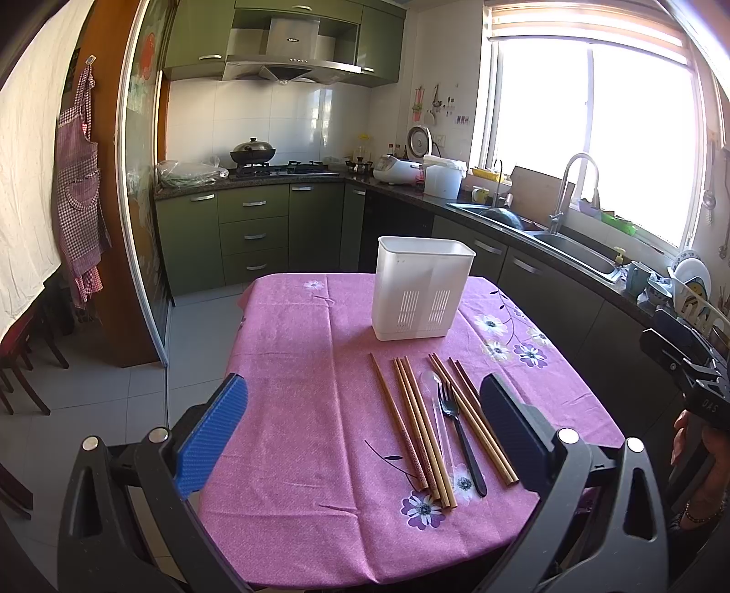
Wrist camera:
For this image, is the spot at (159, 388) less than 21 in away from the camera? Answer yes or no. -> No.
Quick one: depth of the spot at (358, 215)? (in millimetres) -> Looks like 1758 mm.
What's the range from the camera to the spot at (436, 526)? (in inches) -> Depth: 7.9 in.
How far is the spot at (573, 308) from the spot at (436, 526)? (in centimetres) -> Best guess: 79.7 cm.
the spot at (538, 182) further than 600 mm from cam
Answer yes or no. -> Yes.
